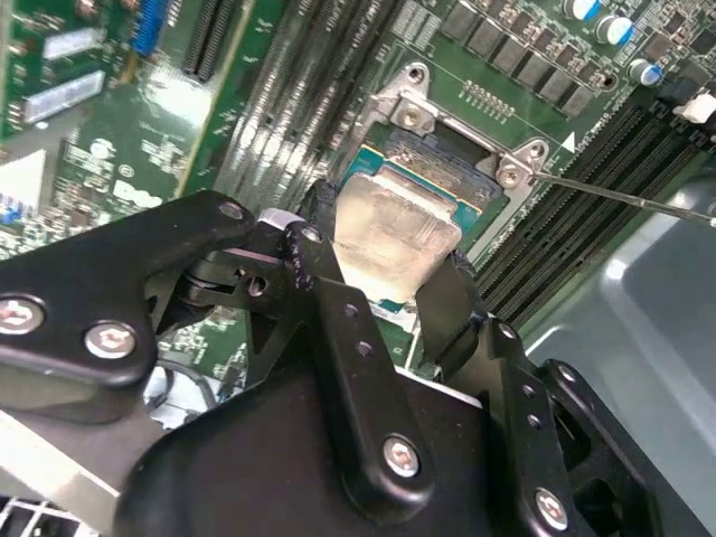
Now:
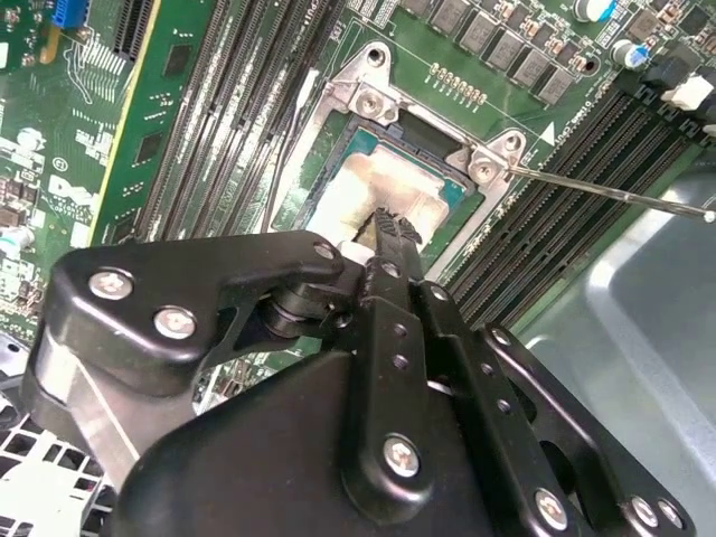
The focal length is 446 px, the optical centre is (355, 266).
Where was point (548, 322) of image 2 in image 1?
[566, 313]
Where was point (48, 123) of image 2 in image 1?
[119, 135]
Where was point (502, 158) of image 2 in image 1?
[527, 164]
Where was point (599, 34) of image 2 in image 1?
[617, 54]
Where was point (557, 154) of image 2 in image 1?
[577, 161]
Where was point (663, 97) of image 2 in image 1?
[675, 111]
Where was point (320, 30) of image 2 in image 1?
[369, 52]
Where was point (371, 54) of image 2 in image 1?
[412, 72]
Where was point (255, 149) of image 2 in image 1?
[304, 157]
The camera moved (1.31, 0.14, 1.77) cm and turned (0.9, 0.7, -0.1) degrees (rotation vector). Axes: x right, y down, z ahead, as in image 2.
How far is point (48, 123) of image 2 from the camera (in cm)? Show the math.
Same point in image 1: (119, 135)
Lens distortion: small
Without the rotation = (119, 135) rotated by (-0.9, -0.7, 0.1) degrees = (113, 141)
Disparity in x = 113 - 48 = 65 px
Pixels from centre = 113 - 355 = -242 px
Depth = (focal length * move right - pixels from centre * move ahead) / disparity = (446 * 1.31 - (-242) * 1.77) / 65 = (584.26 - (-428.34)) / 65 = 1012.6 / 65 = 15.6 cm
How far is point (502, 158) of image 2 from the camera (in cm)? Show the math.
Same point in image 1: (527, 164)
Lens distortion: small
Without the rotation = (527, 164) rotated by (-0.9, -0.7, 0.1) degrees = (520, 172)
Disparity in x = 520 - 502 = 18 px
Pixels from centre = 520 - 355 = 165 px
Depth = (focal length * move right - pixels from centre * move ahead) / disparity = (446 * 1.31 - 165 * 1.77) / 18 = (584.26 - 292.05) / 18 = 292.21 / 18 = 16.2 cm
